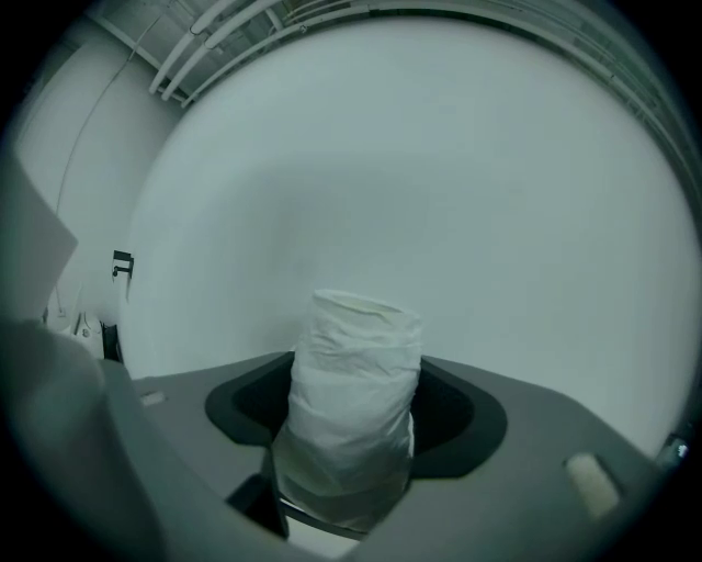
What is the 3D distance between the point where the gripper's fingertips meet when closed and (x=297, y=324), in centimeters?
6.4

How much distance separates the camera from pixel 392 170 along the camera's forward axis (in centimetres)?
15.3

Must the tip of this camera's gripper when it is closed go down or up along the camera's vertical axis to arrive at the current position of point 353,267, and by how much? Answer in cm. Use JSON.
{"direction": "up", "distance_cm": 6.3}

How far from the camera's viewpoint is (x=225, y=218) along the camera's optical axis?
0.635ft

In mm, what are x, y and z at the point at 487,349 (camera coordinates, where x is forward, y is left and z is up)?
(118, -123, -64)

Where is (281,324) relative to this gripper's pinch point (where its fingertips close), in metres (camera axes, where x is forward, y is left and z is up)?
(0.049, 0.063, 0.007)

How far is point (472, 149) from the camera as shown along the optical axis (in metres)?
0.145

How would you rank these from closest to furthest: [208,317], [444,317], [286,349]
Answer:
1. [444,317]
2. [286,349]
3. [208,317]

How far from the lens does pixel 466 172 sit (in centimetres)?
14.3

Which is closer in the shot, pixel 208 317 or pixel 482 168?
pixel 482 168

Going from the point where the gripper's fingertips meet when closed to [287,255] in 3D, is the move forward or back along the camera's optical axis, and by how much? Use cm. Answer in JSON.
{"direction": "forward", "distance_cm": 5.8}

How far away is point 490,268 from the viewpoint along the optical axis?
12.8cm

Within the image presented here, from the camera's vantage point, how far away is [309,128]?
192 mm

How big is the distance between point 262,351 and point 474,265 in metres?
0.227

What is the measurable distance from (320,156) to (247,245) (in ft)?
0.467

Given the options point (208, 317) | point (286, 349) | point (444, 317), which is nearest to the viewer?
point (444, 317)

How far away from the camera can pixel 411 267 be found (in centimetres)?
13.8

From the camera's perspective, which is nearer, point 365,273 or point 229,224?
point 365,273

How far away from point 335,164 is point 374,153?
0.047 m

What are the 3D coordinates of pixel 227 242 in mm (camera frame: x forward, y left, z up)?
(187, 164, 48)

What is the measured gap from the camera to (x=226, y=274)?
18.0cm

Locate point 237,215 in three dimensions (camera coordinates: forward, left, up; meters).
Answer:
(0.191, 0.155, 0.085)

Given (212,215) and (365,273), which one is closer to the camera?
(365,273)

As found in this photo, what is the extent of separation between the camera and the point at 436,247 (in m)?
0.137

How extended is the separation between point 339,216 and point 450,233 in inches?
4.20

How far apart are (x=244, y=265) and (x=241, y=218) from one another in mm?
66
